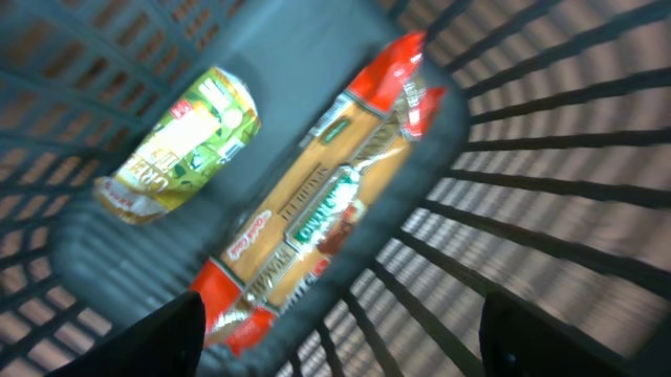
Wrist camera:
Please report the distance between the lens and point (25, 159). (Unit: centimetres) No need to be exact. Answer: About 20 centimetres from the camera.
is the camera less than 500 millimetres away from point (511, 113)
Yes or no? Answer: Yes
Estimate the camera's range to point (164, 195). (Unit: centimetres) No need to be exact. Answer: Roughly 26 centimetres.
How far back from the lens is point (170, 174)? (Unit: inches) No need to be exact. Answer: 10 inches from the camera.
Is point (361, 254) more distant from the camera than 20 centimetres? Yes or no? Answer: Yes
